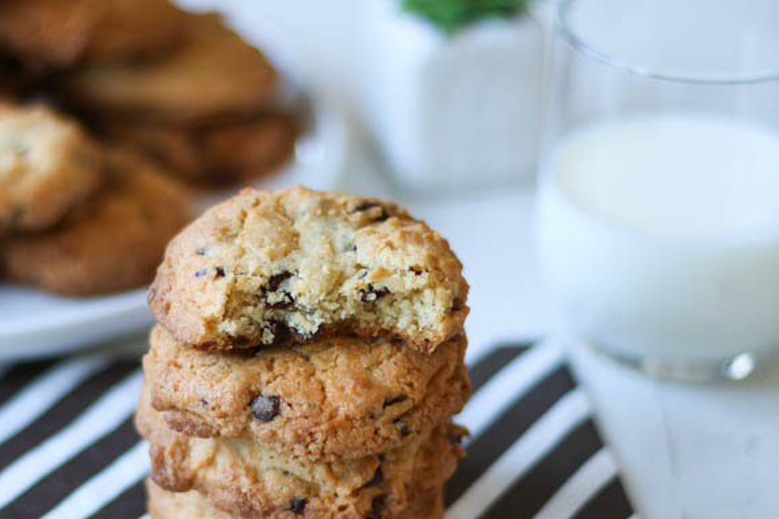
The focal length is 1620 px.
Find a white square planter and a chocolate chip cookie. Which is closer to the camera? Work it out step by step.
White square planter: at (453, 98), depth ≈ 57.4 cm
Chocolate chip cookie: at (309, 274), depth ≈ 37.6 cm
Compare the depths: 37.6 < 57.4
Closer to the camera: chocolate chip cookie
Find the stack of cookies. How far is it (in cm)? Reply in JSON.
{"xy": [302, 390], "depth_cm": 37.7}
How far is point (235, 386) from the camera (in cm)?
37.7
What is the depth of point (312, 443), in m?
0.377
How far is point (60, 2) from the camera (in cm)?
52.1
